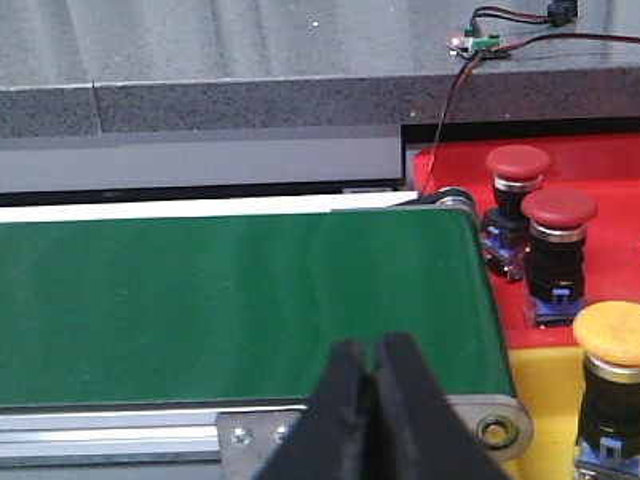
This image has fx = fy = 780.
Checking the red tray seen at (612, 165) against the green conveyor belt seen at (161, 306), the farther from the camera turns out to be the red tray.
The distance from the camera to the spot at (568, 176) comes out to 58.7 cm.
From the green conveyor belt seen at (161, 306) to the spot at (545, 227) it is 19.2 cm.
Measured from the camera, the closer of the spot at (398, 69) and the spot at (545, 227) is the spot at (545, 227).
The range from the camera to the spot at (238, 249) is 39.7 cm.
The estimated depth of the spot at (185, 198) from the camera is 62.6 cm.
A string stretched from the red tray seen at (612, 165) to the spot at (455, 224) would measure 23.7 cm.
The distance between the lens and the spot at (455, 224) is 40.5 cm.
